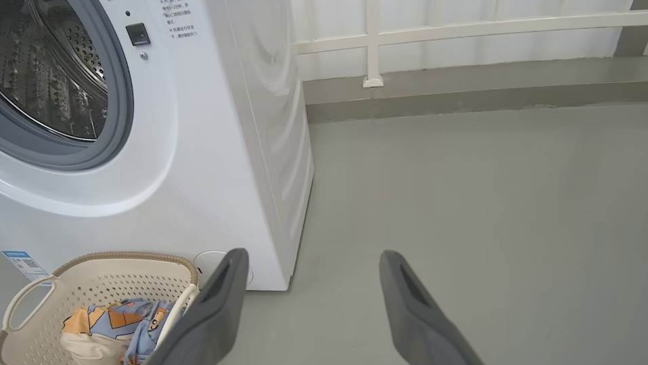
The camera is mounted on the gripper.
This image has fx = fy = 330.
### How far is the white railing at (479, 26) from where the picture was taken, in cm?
106.9

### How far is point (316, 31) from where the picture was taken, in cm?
116.5

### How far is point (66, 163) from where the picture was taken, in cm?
47.2

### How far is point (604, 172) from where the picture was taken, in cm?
77.6

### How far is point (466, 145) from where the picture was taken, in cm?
94.0

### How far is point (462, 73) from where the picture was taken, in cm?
118.6

